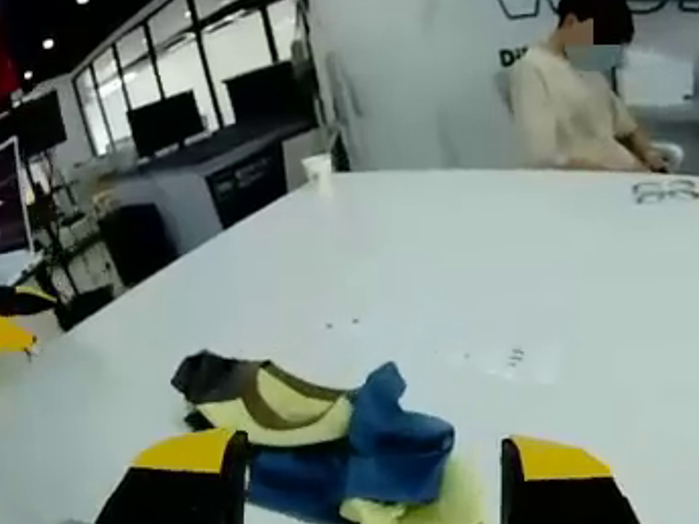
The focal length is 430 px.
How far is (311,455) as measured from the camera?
30.7cm

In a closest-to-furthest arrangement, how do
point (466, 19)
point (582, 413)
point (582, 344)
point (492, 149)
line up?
point (582, 413), point (582, 344), point (466, 19), point (492, 149)

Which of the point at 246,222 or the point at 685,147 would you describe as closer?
the point at 246,222

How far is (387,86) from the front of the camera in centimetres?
253.0

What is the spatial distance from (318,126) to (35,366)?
7.847 ft

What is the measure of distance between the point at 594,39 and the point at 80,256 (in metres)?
4.42

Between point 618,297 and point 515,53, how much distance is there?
2264 millimetres

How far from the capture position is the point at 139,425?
1.403 feet

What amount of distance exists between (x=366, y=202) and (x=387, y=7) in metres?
1.97

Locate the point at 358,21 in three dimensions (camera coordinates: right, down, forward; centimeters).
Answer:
(5.3, -150.0, 238.7)

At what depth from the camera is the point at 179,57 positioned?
4.16m

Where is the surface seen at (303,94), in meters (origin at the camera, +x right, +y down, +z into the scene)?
(-0.295, -1.068, 2.593)

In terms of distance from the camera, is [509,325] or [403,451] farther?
[509,325]

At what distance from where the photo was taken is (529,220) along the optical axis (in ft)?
2.18

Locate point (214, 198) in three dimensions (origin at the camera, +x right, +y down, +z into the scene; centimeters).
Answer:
(-74.6, -34.8, 227.6)

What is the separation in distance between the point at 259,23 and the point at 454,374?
4003 mm

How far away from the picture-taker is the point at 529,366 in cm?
38.6

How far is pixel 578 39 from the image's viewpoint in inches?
40.43

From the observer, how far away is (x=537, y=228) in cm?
63.1

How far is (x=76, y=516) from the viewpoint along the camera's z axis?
308mm

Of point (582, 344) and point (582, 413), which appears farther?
point (582, 344)

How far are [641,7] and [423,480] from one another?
2533mm

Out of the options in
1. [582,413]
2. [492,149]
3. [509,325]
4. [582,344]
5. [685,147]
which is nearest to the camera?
[582,413]
